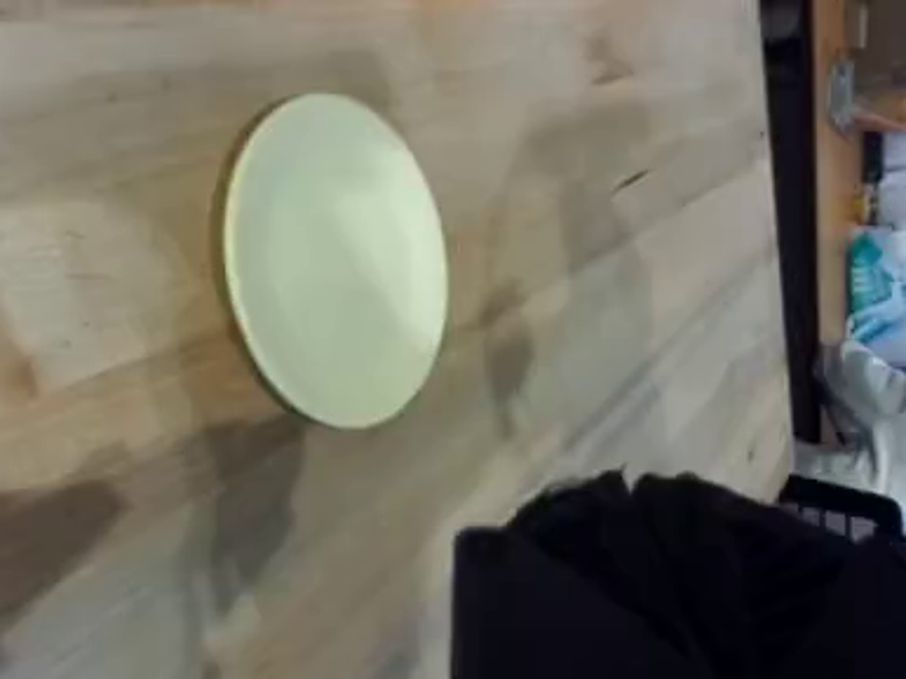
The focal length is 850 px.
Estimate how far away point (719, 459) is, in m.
0.678
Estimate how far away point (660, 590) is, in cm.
15.3
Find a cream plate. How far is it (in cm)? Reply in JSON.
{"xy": [334, 245], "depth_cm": 29.8}
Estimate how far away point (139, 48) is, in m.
0.239
